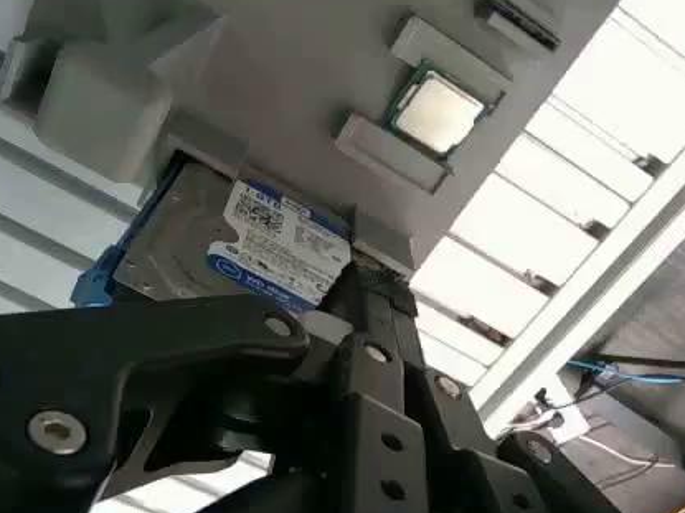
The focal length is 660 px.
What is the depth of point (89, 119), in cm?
17.4
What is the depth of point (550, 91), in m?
0.298
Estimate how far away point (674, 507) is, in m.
1.551
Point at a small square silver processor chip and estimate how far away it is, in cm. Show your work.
Position in the image: (436, 112)
Edges: (404, 94), (467, 133)
Size in the image = √((467 − 404)² + (133 − 94)²) = 74 px
True size ≈ 3.4 cm
Distance from the camera = focal length × true size ÷ size in the image = 660 × 3.4 ÷ 74 = 30.3 cm
